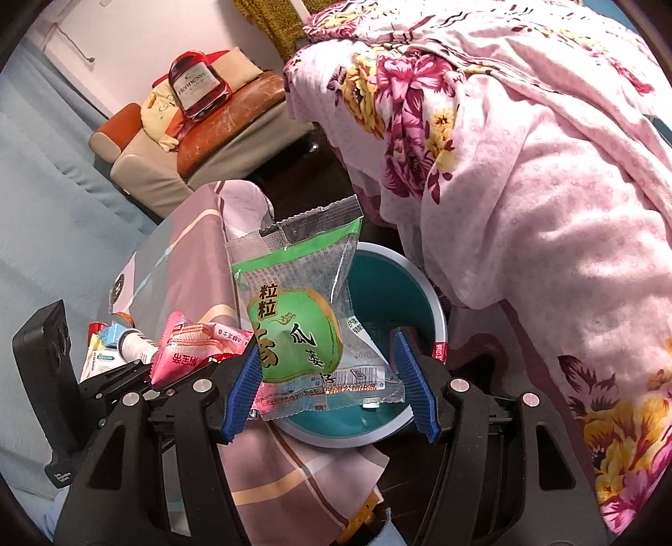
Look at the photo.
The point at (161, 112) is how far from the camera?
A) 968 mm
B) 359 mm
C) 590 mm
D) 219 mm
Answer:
A
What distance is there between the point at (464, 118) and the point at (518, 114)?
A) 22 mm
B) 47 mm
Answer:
B
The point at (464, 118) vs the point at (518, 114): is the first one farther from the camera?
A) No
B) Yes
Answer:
B
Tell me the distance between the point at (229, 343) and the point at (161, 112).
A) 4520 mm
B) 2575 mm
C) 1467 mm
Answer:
C
